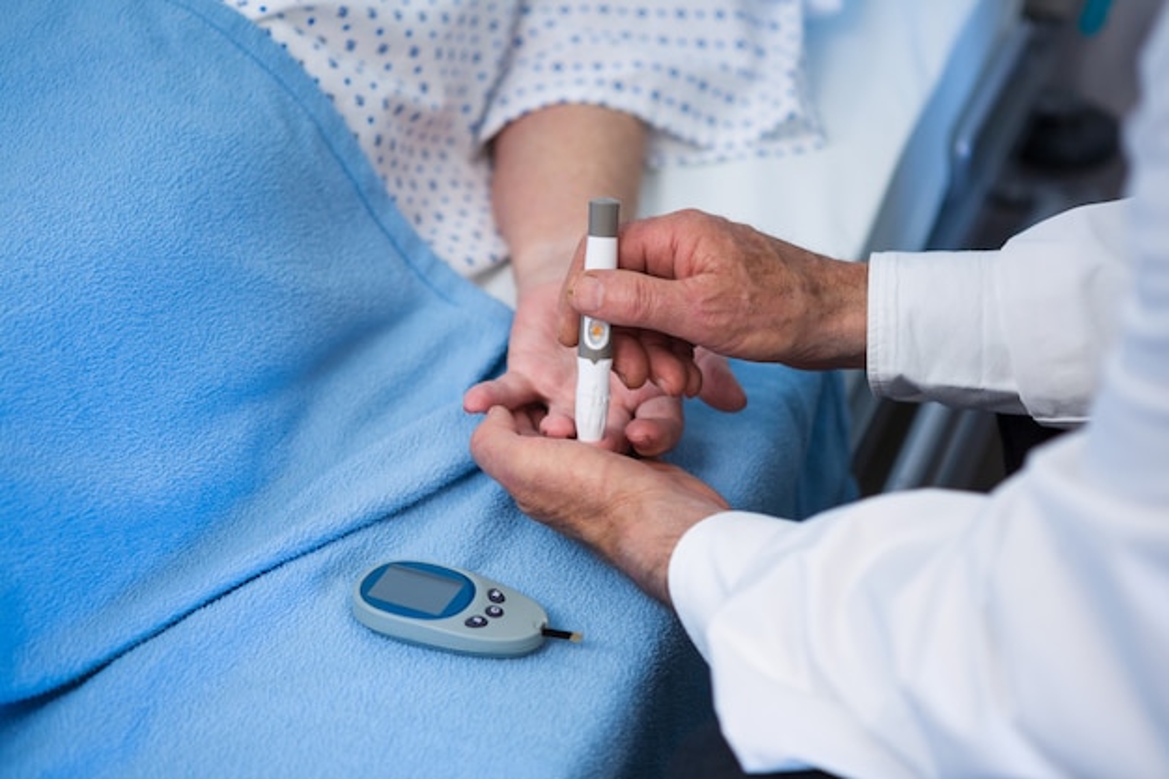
> Guess how far the white lancet pen is from the lens.
915 millimetres
> Length of the white lancet pen (longest side)?
120 millimetres
> Estimate depth: the glucometer screen.
859 millimetres
> What depth does the camera see the glucose meter at?
849 millimetres
